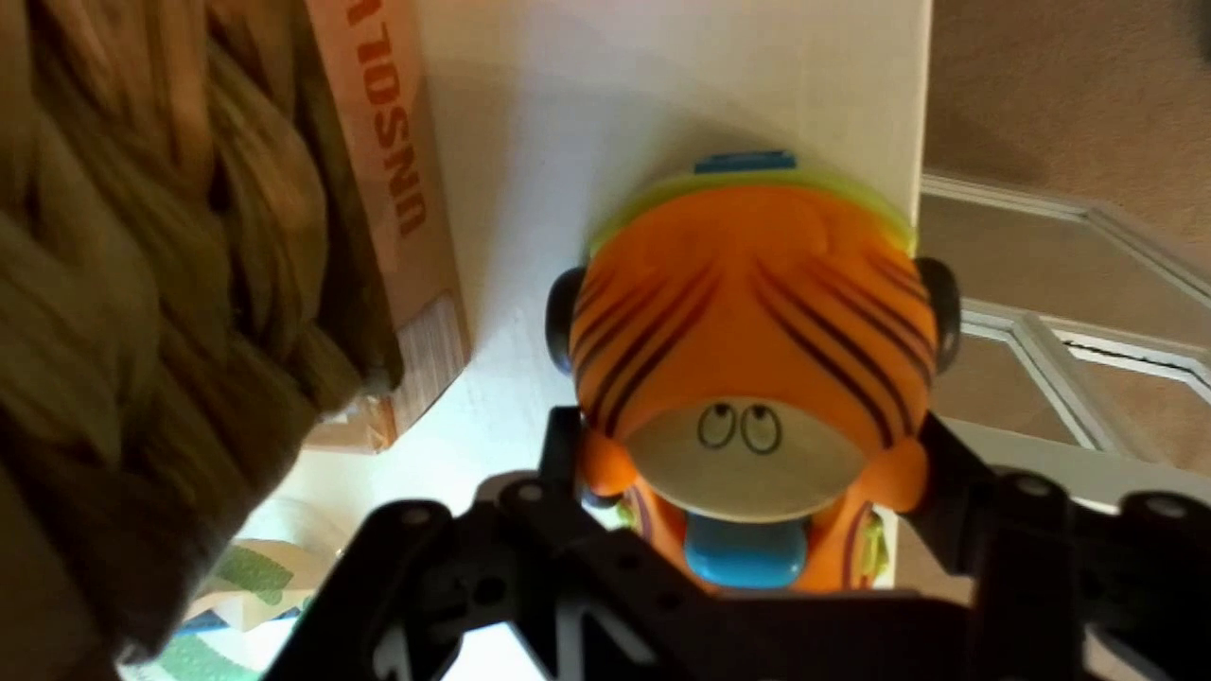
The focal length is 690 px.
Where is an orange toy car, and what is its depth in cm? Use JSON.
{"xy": [754, 320], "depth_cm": 13.4}
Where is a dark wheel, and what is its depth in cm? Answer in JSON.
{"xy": [556, 294], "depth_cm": 17.4}
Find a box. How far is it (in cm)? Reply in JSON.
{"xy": [363, 96], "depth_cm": 15.0}
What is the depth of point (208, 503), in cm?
9.3
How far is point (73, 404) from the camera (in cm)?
7.3
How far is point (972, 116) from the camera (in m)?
1.11
